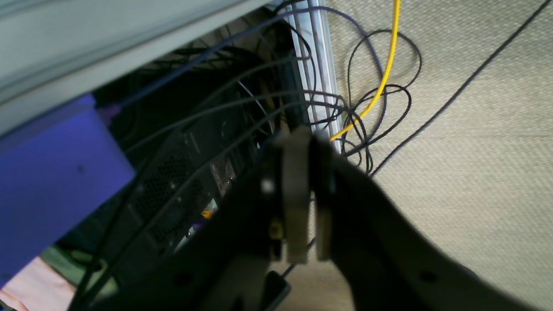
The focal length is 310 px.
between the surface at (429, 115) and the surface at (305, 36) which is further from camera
The surface at (429, 115)
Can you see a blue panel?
Yes
